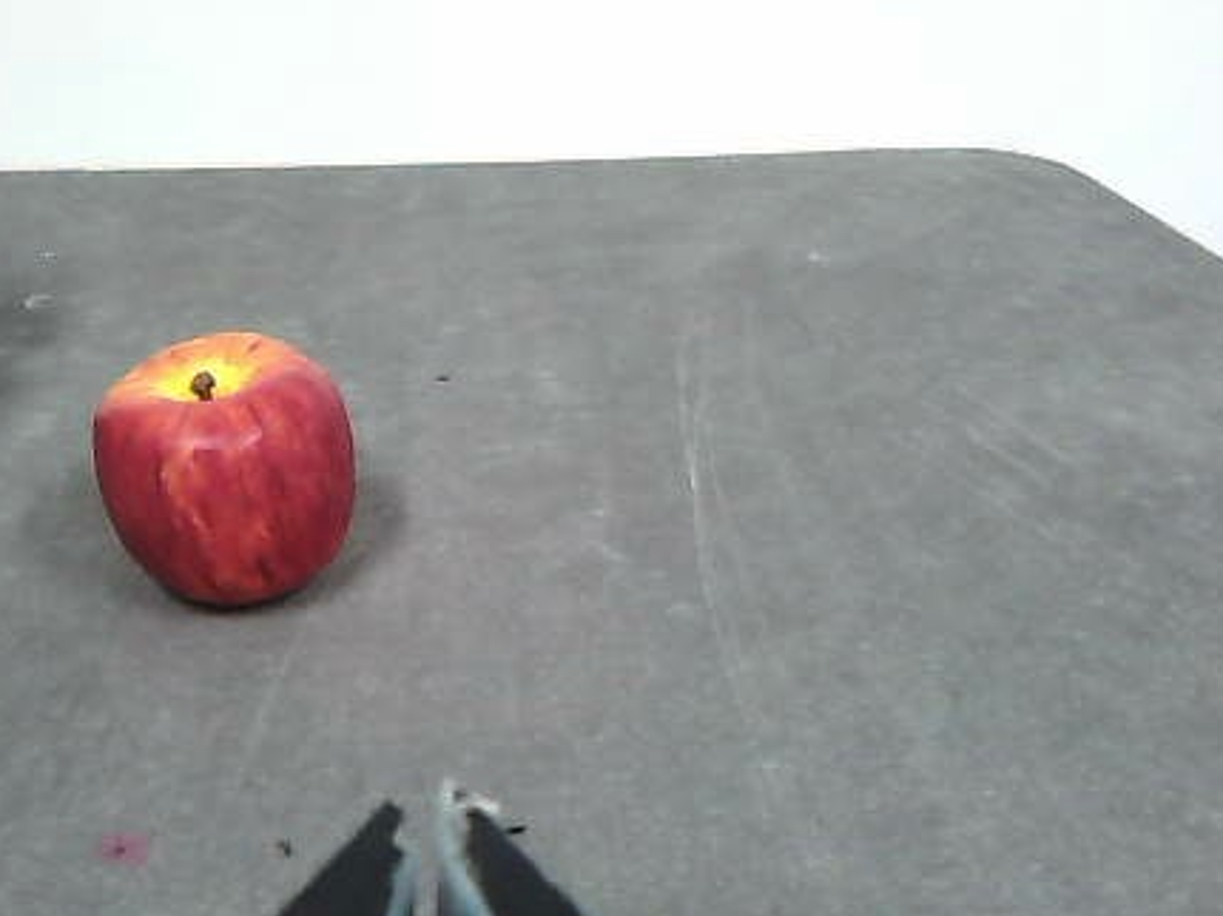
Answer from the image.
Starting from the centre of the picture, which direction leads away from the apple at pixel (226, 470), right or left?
right
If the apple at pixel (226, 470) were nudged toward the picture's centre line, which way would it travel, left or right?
right
